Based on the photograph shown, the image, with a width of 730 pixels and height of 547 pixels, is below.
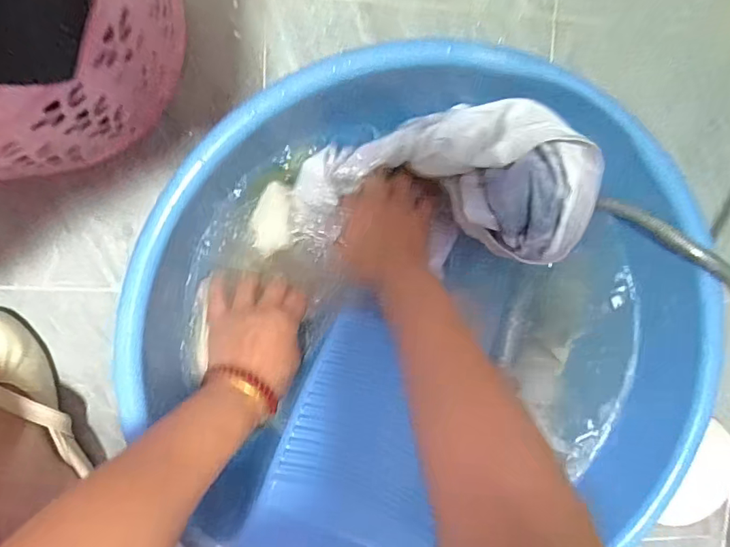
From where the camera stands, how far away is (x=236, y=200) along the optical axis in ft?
1.424

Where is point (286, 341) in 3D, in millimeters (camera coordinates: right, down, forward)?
(-67, 59, 431)

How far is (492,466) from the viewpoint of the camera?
26.7cm

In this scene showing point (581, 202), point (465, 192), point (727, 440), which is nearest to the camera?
point (581, 202)

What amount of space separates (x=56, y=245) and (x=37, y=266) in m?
0.028

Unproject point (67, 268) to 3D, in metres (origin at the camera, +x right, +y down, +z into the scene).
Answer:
(-0.300, -0.005, 0.511)

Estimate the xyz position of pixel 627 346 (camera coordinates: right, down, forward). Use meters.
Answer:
(0.261, 0.073, 0.500)

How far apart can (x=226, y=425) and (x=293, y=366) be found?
0.101 meters

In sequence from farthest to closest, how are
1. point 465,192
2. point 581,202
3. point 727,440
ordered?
point 727,440, point 465,192, point 581,202

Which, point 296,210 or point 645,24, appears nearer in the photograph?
point 296,210

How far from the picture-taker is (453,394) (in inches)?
12.02

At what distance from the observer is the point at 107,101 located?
0.334 meters

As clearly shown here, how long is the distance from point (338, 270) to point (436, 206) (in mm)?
114

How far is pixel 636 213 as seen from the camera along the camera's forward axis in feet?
1.410

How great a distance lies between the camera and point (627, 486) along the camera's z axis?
463 millimetres

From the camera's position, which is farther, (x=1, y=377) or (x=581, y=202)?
(x=1, y=377)

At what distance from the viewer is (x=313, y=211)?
0.446 meters

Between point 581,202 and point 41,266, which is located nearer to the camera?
point 581,202

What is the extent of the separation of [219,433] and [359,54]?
0.926 ft

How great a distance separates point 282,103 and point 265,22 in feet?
0.648

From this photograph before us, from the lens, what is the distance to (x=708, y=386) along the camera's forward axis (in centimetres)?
42.7

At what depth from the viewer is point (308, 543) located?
0.401 meters

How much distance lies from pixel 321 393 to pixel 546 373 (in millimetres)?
231
